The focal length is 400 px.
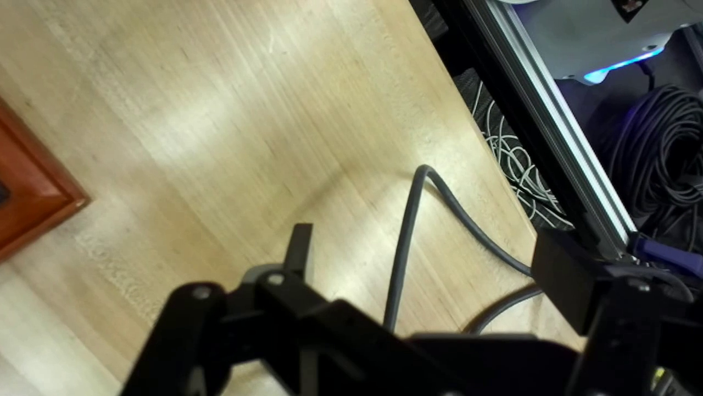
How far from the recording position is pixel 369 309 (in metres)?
0.255

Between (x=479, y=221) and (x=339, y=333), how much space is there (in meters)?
0.219

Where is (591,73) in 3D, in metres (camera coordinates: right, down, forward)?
(0.262, -0.136, 0.441)

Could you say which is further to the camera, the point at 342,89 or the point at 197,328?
the point at 342,89

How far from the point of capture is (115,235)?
20.4 cm

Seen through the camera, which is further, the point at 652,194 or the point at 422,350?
the point at 652,194

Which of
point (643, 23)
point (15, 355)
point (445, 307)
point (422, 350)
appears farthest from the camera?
point (643, 23)

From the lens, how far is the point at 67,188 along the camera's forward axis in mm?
184

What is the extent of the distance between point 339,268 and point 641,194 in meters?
0.397

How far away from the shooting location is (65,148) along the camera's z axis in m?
0.196

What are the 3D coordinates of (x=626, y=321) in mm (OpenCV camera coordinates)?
(62, 28, 91)

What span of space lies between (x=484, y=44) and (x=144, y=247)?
0.363m

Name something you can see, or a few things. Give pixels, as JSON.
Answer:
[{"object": "gray cable", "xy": [405, 247]}]

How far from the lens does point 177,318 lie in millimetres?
95

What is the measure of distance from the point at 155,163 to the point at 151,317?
8.0 cm

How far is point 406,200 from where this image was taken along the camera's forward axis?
26.3 centimetres

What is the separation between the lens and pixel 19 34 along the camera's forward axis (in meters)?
0.189

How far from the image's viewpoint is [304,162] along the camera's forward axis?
23.9 centimetres
